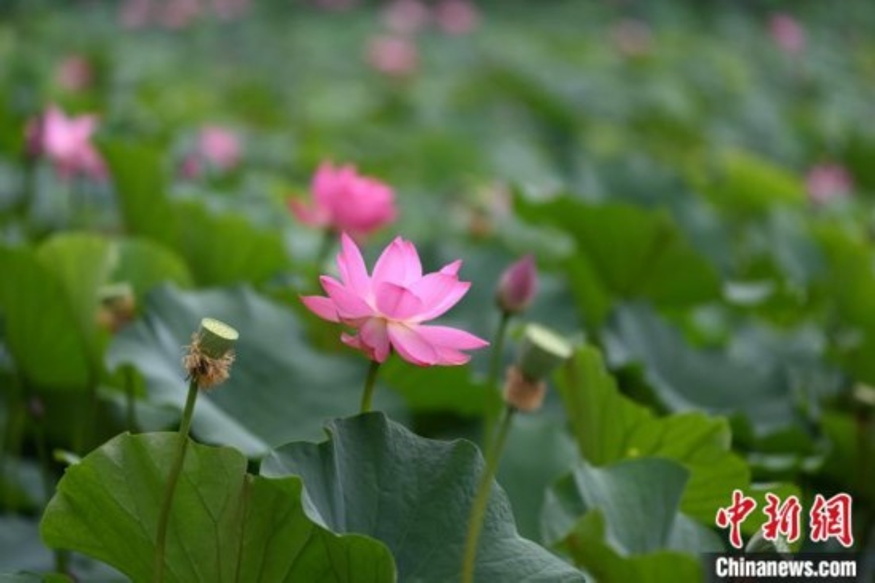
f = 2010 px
1. Work out how long the lotus seed pod located at <210, 354> is. (in meters)
0.06m
2. What's the overall length of the pink lotus bud located at <347, 201>? (in meters)
0.14m
3. What's the real length of the pink lotus flower located at <395, 306>, longest dimension? (in meters)
0.16m
4. If you measured straight from the pink lotus bud located at <347, 201> to the pink lotus flower located at <395, 306> with a ruler, what would you get? (in meters)
0.92m
